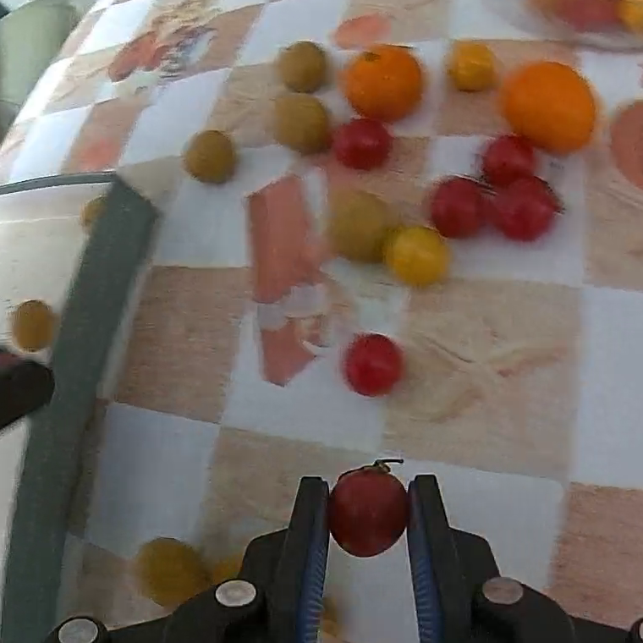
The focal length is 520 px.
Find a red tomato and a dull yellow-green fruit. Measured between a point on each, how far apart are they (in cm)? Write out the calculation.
Red tomato: at (459, 199), depth: about 17.2 cm
Dull yellow-green fruit: at (299, 115), depth: about 20.5 cm
Difference across the image: about 7.8 cm
Depth difference = 20.5 - 17.2 = 3.3 cm
Distance = sqrt(difference across the image^2 + depth difference^2) = sqrt(7.8^2 + 3.3^2) = 8.5 cm
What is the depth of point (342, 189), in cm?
21.1
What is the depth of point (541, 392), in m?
0.163
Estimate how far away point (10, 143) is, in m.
0.322
